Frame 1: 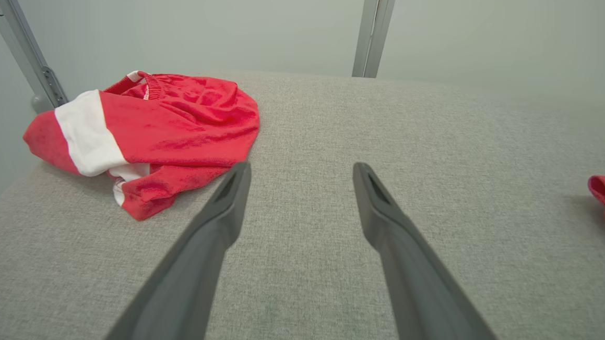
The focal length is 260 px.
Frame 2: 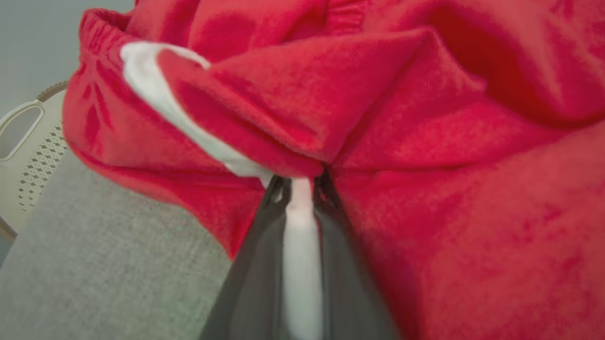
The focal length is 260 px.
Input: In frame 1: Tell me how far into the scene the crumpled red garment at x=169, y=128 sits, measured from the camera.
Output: 23.7 centimeters
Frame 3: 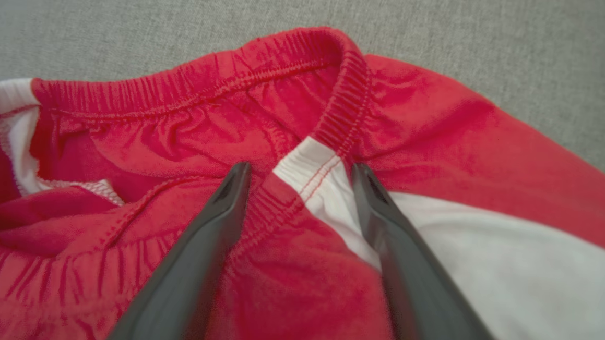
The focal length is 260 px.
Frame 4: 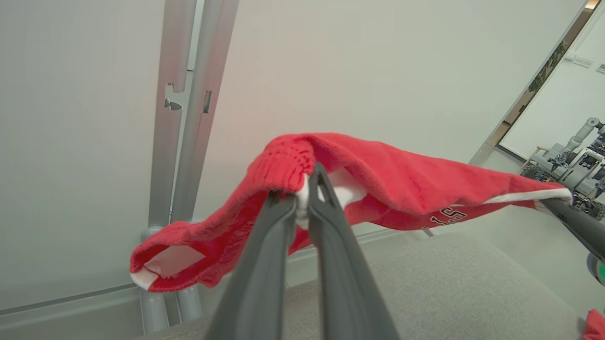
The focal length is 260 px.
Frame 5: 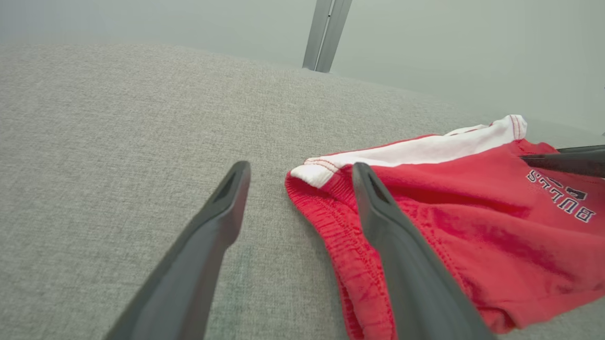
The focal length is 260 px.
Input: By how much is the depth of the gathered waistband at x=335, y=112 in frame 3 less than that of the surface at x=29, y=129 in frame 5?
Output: 6.9 centimeters
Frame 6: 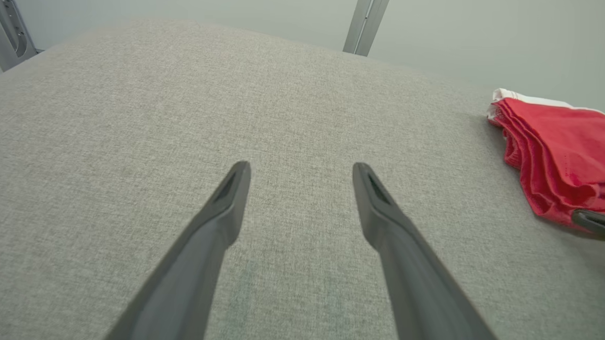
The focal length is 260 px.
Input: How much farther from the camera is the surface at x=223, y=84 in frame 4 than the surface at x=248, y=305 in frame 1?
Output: 18.2 centimeters
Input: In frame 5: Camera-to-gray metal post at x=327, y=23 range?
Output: 55.9 centimeters
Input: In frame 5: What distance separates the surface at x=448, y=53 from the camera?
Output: 61.3 centimeters
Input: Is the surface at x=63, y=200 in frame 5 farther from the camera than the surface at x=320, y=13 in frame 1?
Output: no
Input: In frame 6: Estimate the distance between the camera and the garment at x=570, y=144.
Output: 23.0 centimeters
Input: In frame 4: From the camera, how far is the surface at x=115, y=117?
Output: 30.4 centimeters
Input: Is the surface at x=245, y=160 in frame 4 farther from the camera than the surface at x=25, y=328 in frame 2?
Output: yes
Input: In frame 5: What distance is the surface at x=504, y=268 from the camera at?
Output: 15.2 centimeters
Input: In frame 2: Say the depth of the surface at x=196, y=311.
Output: 7.8 centimeters
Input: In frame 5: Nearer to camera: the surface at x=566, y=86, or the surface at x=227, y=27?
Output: the surface at x=227, y=27
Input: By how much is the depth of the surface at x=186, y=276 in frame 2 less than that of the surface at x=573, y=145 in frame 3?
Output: 2.5 centimeters
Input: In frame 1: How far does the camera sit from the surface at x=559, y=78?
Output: 71.3 centimeters
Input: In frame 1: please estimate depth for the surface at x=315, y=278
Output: 17.4 centimeters
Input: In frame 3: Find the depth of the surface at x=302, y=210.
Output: 9.3 centimeters
